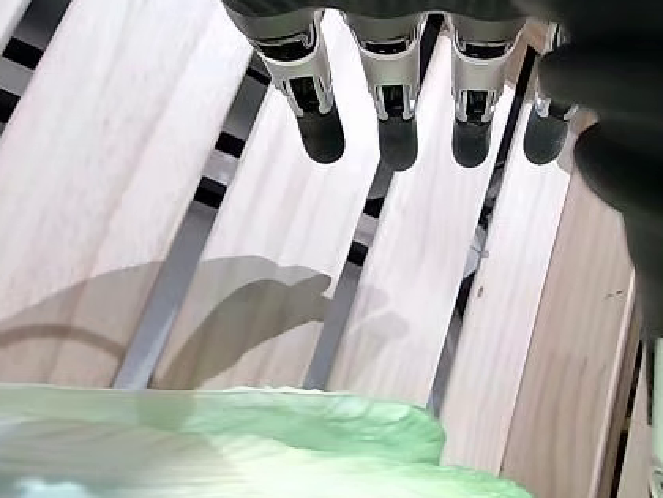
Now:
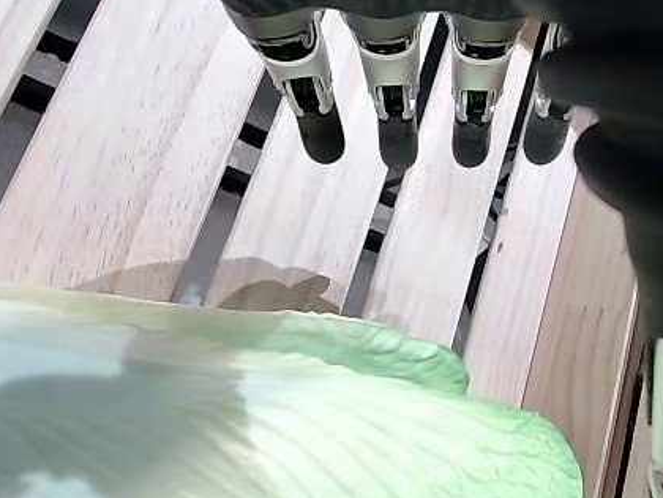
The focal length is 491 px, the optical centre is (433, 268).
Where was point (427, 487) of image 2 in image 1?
out of view
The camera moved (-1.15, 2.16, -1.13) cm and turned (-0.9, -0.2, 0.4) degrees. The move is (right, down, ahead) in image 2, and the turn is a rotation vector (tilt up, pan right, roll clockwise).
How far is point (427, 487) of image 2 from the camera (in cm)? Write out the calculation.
In image 1: out of view, so can't triangulate
Estimated depth: about 15.4 cm
